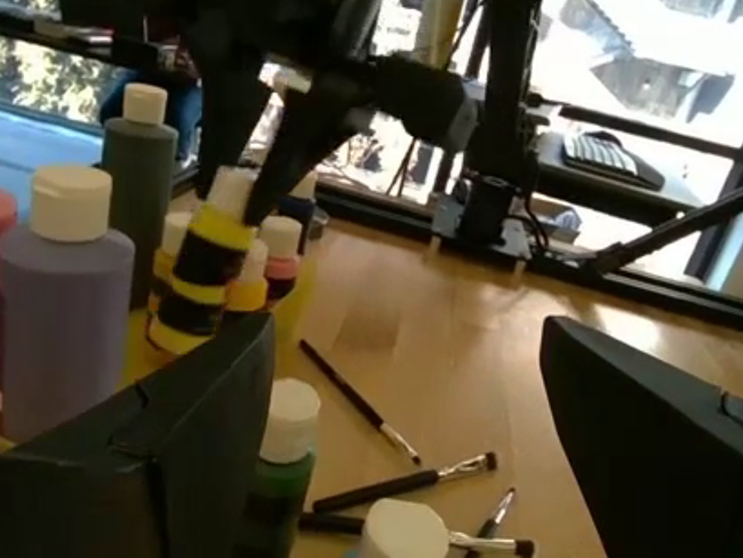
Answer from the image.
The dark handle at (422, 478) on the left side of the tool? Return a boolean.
false
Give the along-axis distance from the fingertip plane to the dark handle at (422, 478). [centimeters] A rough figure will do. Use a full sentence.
In the gripper's forward direction, the gap from the tips to the dark handle at (422, 478) measures 18 cm.
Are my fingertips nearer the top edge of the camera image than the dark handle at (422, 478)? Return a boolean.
True.
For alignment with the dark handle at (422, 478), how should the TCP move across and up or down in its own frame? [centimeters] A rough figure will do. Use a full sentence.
The sideways and vertical offset from the gripper's axis to the dark handle at (422, 478) is 3 cm right and 19 cm down.
